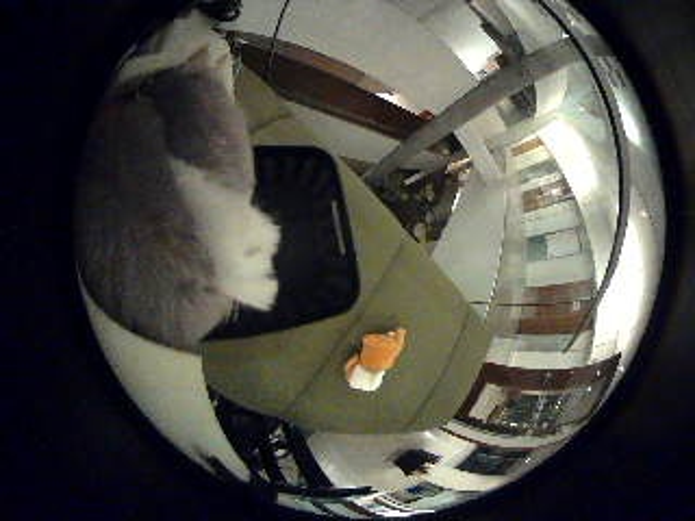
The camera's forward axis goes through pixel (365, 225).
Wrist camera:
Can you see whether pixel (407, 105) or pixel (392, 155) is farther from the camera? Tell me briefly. Farther: pixel (392, 155)
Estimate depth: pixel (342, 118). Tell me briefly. Depth: 360 centimetres.
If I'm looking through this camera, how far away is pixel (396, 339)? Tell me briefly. 37 centimetres from the camera.
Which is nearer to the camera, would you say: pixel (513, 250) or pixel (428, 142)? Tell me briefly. Pixel (513, 250), I think.
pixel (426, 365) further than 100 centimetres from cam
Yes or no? No
